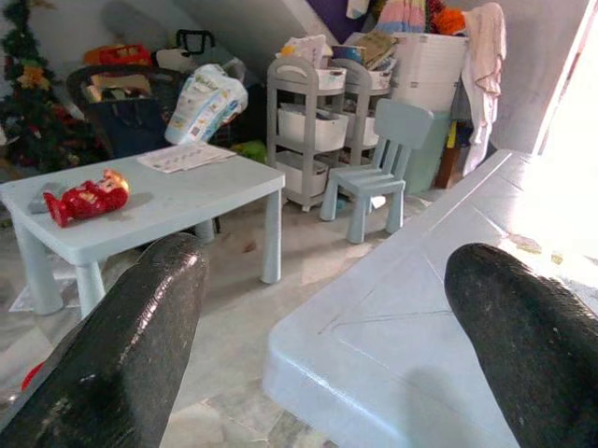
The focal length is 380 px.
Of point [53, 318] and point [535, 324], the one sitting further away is point [53, 318].
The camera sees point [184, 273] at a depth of 3.3 inches.
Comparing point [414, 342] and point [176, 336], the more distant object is point [414, 342].
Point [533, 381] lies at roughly 2.7 inches from the camera.
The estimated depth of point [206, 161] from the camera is 50.3 inches.
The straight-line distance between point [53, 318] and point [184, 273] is 55.0 inches.
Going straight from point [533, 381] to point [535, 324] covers 0.4 inches.
